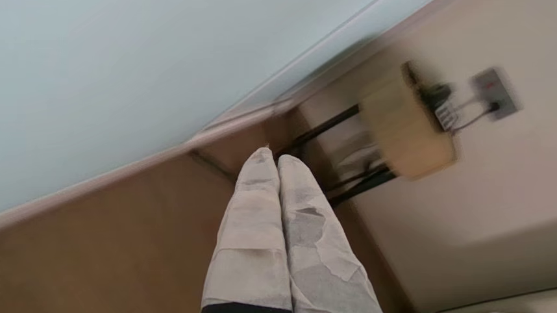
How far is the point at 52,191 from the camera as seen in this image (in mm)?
899

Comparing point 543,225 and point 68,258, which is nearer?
point 68,258

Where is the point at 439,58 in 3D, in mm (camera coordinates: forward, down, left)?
(1770, -389, -637)

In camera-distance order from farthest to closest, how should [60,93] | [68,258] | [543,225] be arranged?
[543,225] > [68,258] > [60,93]

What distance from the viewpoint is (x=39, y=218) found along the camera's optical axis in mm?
935

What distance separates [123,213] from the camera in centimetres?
114.5

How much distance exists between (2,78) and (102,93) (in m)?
0.196

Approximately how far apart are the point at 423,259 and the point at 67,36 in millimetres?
1944

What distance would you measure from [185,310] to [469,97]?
1.366 metres

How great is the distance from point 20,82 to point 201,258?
935 millimetres

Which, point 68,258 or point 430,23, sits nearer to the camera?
point 68,258

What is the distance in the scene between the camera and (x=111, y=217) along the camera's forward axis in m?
1.109

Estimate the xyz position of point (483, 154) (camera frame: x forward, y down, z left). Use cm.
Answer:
(180.0, -0.2, -83.2)

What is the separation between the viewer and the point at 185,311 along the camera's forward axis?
45.53 inches

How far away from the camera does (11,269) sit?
834 mm

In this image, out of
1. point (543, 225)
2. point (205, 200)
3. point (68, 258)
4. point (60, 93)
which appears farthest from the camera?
point (543, 225)

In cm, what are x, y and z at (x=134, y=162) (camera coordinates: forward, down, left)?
(116.1, 1.6, 41.3)

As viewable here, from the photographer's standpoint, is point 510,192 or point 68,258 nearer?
point 68,258

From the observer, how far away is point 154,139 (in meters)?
1.067

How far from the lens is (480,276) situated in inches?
75.90

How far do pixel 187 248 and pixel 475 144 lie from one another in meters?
1.256

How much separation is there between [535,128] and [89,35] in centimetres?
172.1

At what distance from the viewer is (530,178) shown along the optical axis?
5.748 ft
